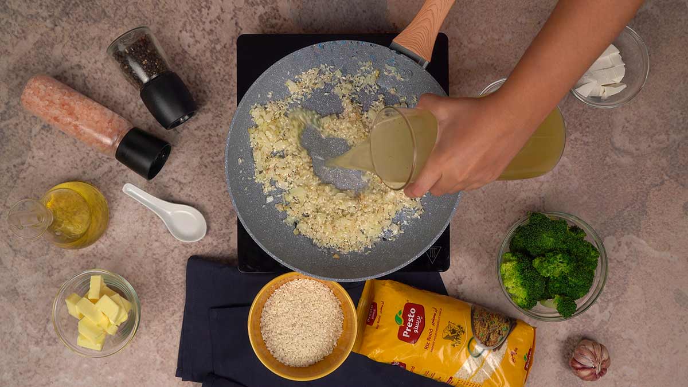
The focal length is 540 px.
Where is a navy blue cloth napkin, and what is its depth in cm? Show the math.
Position in the image: (230, 335)
Endpoints: (182, 324), (436, 382)
Size in pixels = sqrt((436 - 182)**2 + (382 - 324)**2) = 261 px
True size ~ 33.2 cm
Depth = focal length * true size / size in pixels = 540 * 33.2 / 261 = 68.7 cm
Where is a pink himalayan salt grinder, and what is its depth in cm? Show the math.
Position in the image: (94, 125)
Endpoints: (24, 86), (163, 164)
Size in pixels = sqrt((163 - 24)**2 + (164 - 86)**2) = 159 px
True size ~ 19.2 cm
Depth = focal length * true size / size in pixels = 540 * 19.2 / 159 = 65.2 cm
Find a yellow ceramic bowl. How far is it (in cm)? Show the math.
Position in the image: (328, 359)
Endpoints: (248, 321), (353, 343)
Size in pixels = sqrt((353 - 248)**2 + (343 - 321)**2) = 107 px
True size ~ 13.1 cm
Depth = focal length * true size / size in pixels = 540 * 13.1 / 107 = 66.1 cm
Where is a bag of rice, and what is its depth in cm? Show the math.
Position in the image: (441, 336)
Endpoints: (356, 312), (531, 362)
Size in pixels = sqrt((531 - 356)**2 + (362 - 312)**2) = 182 px
True size ~ 22.6 cm
Depth = focal length * true size / size in pixels = 540 * 22.6 / 182 = 67.1 cm
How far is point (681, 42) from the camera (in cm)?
70.0
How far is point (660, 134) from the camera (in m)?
0.706
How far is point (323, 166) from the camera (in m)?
0.668
